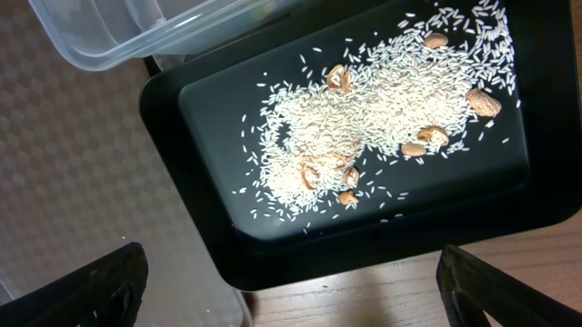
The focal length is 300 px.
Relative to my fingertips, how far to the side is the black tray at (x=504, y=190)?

0.173 metres right

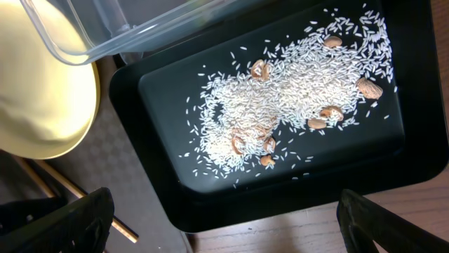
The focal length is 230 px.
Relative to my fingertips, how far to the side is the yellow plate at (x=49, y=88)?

0.202 metres left

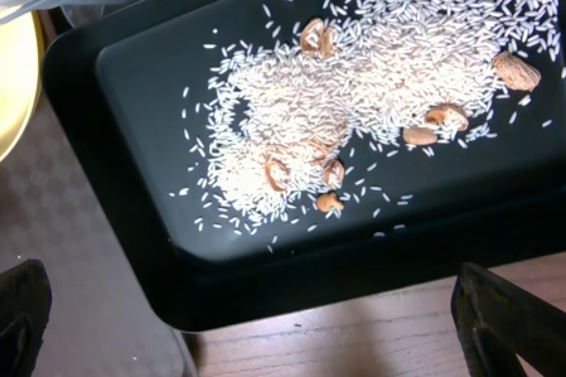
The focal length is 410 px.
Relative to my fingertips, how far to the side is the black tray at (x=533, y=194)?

0.168 metres right

